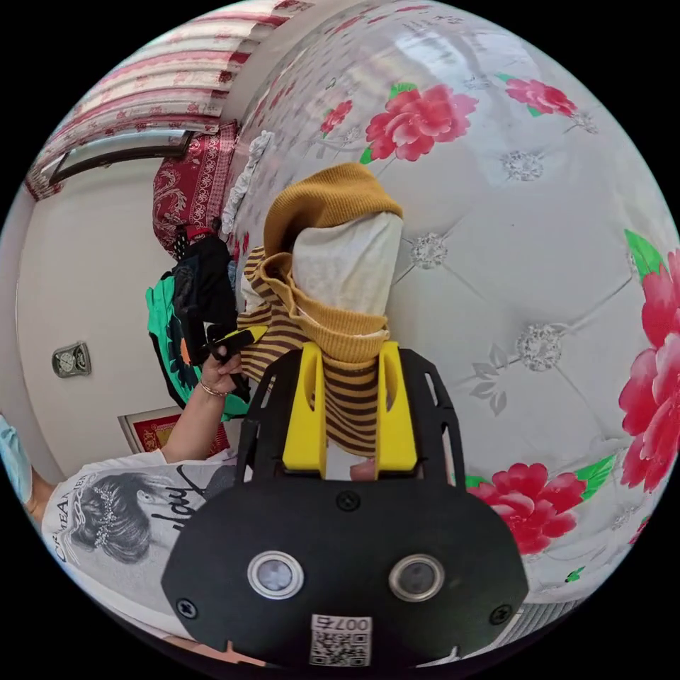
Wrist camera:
Which one is closer up, pixel 256,217 or pixel 440,200? Answer: Pixel 440,200
Which one is closer up, pixel 501,265 or pixel 304,453? Answer: Pixel 304,453
Which one is closer up, pixel 212,324 or pixel 416,437? Answer: Pixel 416,437
Judging from the image, how far is pixel 424,200 from pixel 256,217? Answer: 0.499 metres
If I drew a straight line from pixel 304,453 to pixel 212,324, how long would it be? Answer: 0.712 metres
How far away from the viewer does pixel 424,200 sit? Answer: 0.136 metres
